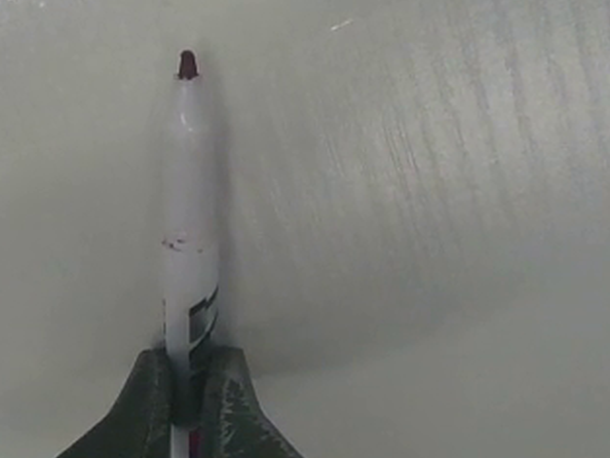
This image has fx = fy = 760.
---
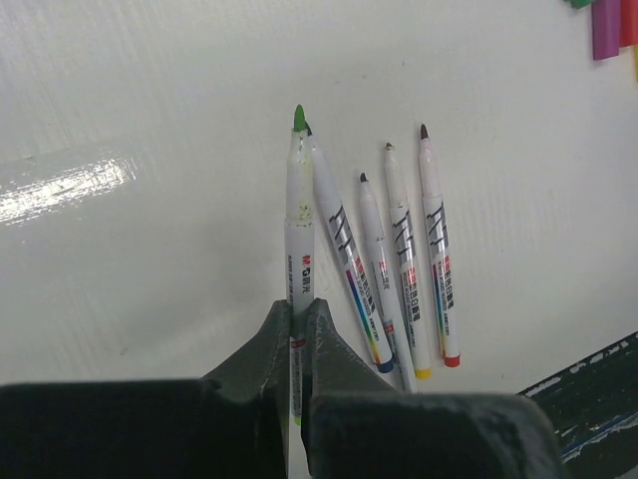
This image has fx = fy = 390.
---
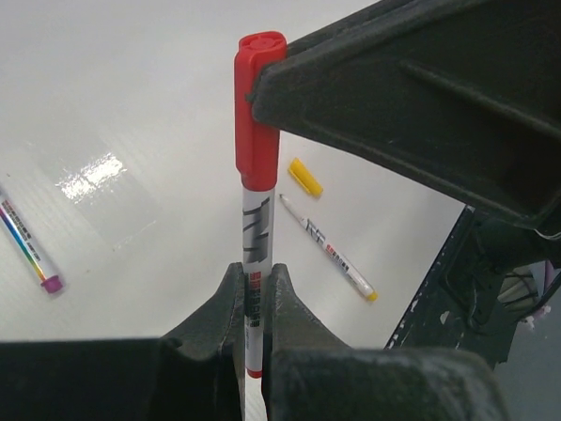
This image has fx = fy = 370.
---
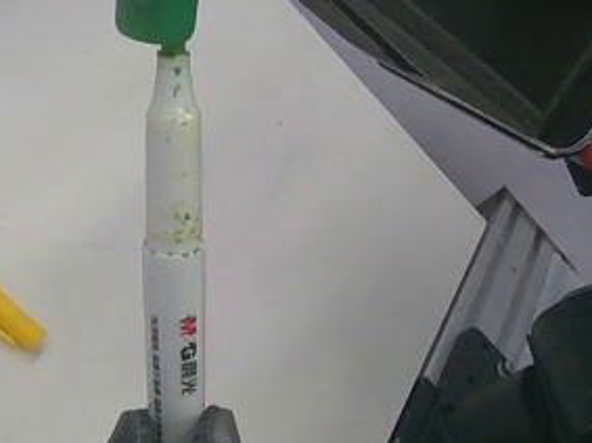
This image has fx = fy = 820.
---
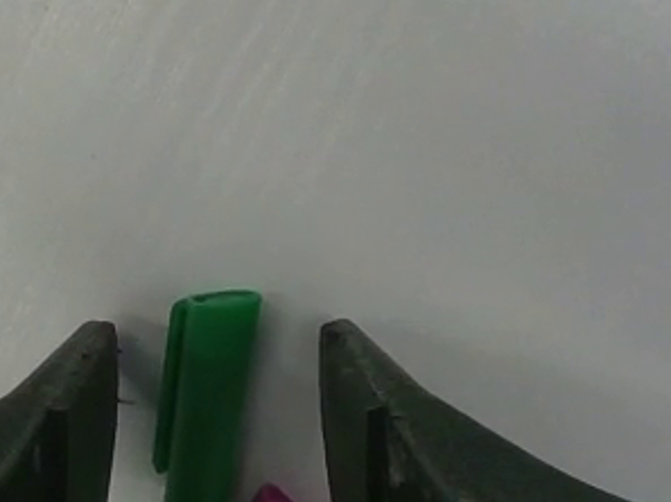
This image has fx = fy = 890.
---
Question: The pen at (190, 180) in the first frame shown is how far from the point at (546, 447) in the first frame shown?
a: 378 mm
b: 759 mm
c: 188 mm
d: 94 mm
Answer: d: 94 mm

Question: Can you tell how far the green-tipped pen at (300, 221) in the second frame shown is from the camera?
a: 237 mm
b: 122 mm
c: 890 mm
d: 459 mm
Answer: b: 122 mm

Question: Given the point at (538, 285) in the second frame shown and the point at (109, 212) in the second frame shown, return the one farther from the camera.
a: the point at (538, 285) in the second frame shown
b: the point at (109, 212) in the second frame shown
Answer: a: the point at (538, 285) in the second frame shown

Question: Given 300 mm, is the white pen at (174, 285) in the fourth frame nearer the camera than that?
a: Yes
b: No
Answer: a: Yes

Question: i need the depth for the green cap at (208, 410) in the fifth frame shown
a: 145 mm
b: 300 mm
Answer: a: 145 mm

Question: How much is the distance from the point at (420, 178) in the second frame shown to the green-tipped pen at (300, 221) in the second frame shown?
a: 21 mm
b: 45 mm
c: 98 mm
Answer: c: 98 mm

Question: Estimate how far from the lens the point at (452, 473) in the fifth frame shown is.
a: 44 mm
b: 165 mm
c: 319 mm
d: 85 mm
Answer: d: 85 mm

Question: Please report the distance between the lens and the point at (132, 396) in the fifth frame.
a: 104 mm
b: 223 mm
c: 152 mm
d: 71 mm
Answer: c: 152 mm

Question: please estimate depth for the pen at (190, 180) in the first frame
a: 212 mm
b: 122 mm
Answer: b: 122 mm

